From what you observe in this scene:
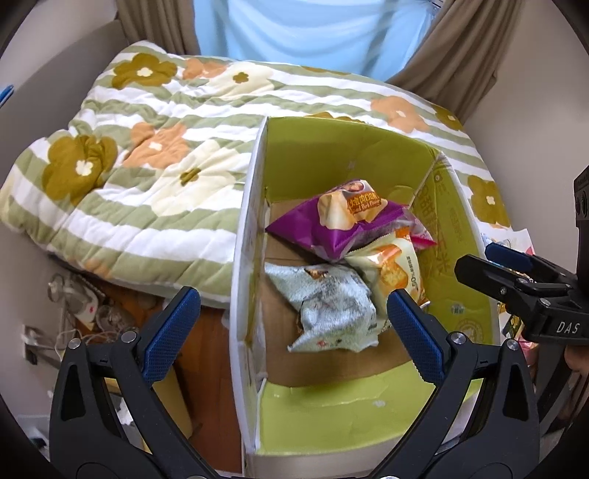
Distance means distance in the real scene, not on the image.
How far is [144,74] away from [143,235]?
72.7 cm

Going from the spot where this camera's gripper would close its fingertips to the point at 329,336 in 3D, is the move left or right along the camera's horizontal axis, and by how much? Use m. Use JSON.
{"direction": "right", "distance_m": 0.031}

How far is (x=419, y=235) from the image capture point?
0.887ft

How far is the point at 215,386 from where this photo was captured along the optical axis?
688 mm

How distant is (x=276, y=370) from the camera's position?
21.4 centimetres

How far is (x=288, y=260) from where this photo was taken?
0.279 m

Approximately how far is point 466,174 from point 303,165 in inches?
33.50

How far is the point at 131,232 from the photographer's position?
1.460 ft

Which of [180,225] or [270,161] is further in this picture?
[180,225]

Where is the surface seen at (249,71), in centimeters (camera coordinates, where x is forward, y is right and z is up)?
(78.3, -19.2, 66.0)

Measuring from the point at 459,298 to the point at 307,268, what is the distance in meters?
0.195

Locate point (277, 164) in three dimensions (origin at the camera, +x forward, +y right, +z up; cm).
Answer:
(26.7, -2.1, 7.6)

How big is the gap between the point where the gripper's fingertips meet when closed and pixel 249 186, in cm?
8.9

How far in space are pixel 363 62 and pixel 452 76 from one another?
563mm

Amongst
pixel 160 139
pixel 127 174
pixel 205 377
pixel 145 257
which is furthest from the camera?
pixel 205 377

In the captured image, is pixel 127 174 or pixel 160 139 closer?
pixel 127 174

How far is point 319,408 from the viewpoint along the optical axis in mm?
170

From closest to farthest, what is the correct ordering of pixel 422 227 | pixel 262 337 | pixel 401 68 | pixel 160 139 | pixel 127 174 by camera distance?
pixel 262 337 → pixel 422 227 → pixel 127 174 → pixel 160 139 → pixel 401 68

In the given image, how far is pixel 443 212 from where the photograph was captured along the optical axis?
0.260 meters

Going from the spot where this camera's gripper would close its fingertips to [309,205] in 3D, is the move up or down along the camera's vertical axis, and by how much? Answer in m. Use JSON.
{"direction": "up", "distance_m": 0.057}

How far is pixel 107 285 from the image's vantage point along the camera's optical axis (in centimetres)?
83.4

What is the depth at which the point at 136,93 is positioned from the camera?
1.899 ft

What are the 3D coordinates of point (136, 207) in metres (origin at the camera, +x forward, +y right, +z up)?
(0.482, -0.412, 0.051)

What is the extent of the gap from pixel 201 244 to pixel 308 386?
35.9 centimetres

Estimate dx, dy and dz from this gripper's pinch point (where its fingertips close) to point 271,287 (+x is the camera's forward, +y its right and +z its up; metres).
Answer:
(0.129, -0.027, -0.035)

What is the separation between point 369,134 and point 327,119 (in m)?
0.058
